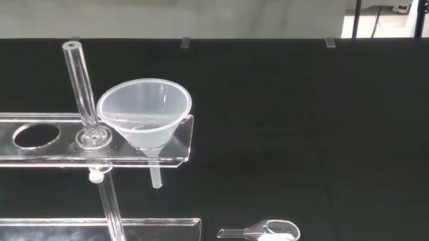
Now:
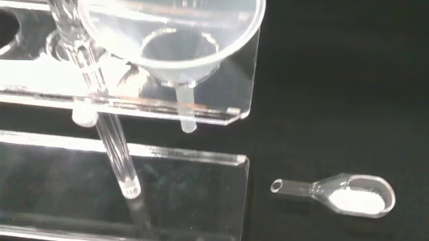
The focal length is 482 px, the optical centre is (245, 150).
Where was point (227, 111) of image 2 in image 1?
[176, 158]
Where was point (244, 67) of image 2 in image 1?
[184, 138]
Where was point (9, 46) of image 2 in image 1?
[53, 141]
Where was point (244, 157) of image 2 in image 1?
[198, 219]
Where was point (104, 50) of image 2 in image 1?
[108, 137]
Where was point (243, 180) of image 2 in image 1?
[198, 233]
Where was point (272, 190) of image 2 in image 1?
[218, 236]
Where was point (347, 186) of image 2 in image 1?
[268, 228]
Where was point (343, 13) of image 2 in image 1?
[263, 128]
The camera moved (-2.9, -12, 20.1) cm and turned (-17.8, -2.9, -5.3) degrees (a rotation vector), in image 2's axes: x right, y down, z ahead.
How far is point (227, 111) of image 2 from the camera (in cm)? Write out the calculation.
Same point in image 1: (176, 158)
Lens distortion: small
Without the rotation = (176, 158) rotated by (17.8, 2.9, 5.3) degrees = (205, -1)
Parallax in y = -1 - 111 = -112 px
Pixels from centre = -1 - 150 = -151 px
Depth = (focal length * move down - pixels from centre * move ahead) / parallax = (482 * (-12) - (-151) * 20.1) / (-112) = (-5784 - (-3035.1)) / (-112) = -2748.9 / (-112) = 24.5 cm
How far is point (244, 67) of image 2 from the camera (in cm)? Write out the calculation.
Same point in image 1: (184, 138)
Lens distortion: small
Without the rotation = (184, 138) rotated by (17.8, 2.9, 5.3) degrees = (215, -22)
Parallax in y = -22 - 67 = -89 px
Pixels from centre = -22 - 150 = -172 px
Depth = (focal length * move down - pixels from centre * move ahead) / parallax = (482 * (-12) - (-172) * 20.1) / (-89) = (-5784 - (-3457.2)) / (-89) = -2326.8 / (-89) = 26.1 cm
